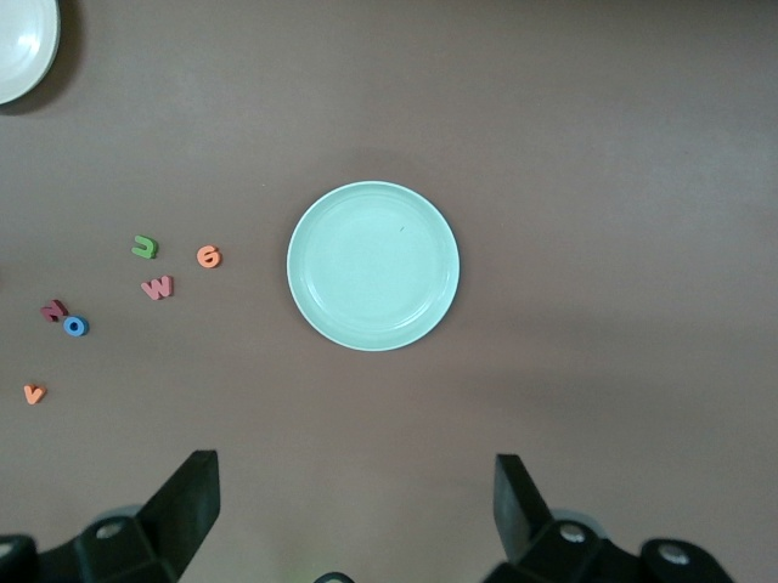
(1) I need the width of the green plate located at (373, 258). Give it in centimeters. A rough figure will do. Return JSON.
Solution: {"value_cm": 20}
